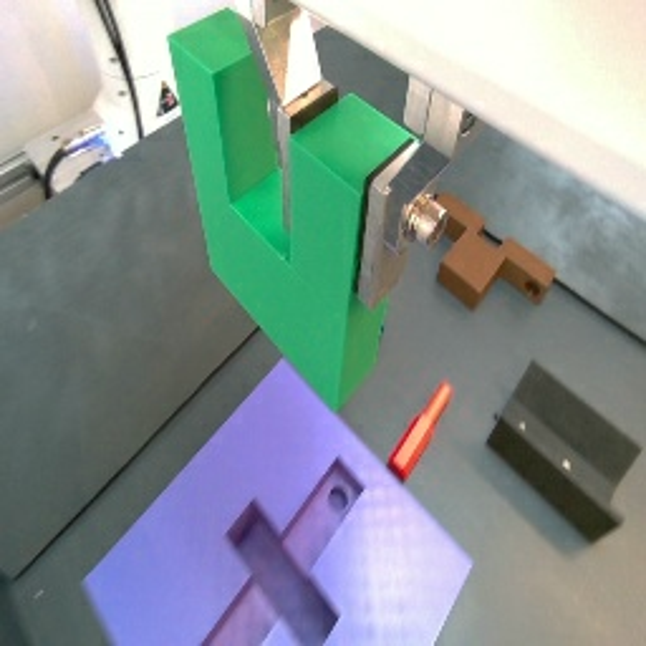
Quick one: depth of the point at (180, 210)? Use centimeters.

44.8 centimeters, roughly.

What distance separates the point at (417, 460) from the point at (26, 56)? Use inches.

Estimated: 32.3 inches.

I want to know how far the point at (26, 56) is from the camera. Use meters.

0.692 meters.

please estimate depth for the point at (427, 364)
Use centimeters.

I'd estimate 48.8 centimeters.

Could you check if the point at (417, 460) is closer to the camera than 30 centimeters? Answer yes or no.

no

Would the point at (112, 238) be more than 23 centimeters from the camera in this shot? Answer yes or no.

yes

